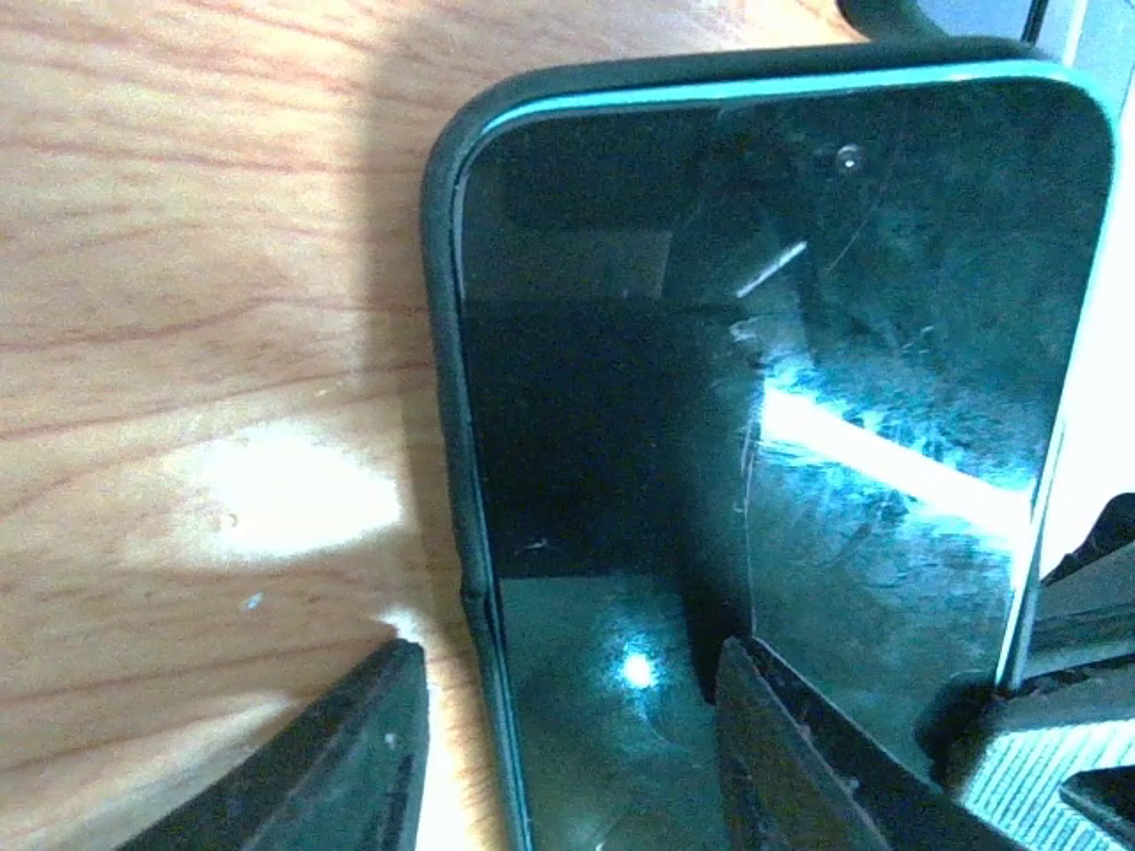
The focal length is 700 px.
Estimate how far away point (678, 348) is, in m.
0.079
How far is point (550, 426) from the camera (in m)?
0.080
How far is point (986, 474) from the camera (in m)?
0.089
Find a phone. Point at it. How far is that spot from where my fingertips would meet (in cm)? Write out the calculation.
Where the fingertips would meet: pixel (571, 681), depth ≈ 9.5 cm
Phone: pixel (758, 296), depth ≈ 7.7 cm
Ahead = object depth - fingertip depth = 7.7 - 9.5 = -1.8 cm
Right of the fingertips ≈ 2.1 cm
Down from the fingertips ≈ -4.9 cm
Distance = √(ahead² + right² + down²) = √((-1.8)² + 2.1² + (-4.9)²) = 5.6 cm
